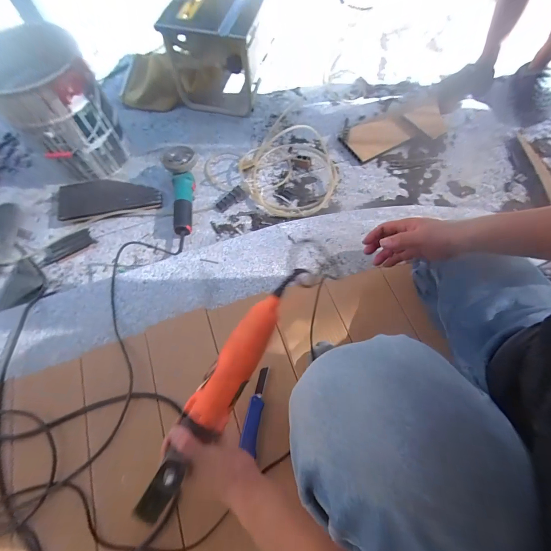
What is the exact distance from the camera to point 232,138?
1.075 m

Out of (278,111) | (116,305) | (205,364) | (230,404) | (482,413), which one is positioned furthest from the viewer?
(278,111)

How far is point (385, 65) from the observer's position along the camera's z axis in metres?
1.288

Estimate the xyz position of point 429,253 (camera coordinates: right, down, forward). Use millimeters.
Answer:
(258, -37, 478)

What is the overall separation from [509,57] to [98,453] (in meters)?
1.864

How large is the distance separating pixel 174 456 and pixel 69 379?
0.433 meters

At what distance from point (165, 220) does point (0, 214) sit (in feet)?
1.707

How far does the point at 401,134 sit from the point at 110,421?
125.9cm

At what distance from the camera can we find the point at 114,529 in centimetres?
53.5

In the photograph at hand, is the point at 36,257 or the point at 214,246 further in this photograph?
the point at 36,257

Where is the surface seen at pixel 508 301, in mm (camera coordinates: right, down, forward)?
(406, 45, 494)

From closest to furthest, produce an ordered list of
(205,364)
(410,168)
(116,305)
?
1. (205,364)
2. (116,305)
3. (410,168)

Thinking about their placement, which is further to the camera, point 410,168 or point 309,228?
point 410,168

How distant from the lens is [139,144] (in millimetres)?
1080

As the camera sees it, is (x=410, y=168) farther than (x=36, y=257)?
Yes

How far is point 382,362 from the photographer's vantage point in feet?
0.585

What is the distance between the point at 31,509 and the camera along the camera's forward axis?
1.786 ft

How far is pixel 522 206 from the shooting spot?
0.932 meters

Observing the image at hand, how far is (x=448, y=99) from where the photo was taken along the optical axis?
1146 millimetres

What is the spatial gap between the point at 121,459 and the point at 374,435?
24.78 inches

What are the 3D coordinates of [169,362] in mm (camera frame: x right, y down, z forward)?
(-243, 201, 653)

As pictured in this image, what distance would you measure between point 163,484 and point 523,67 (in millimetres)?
1827

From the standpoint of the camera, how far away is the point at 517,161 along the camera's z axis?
40.26 inches
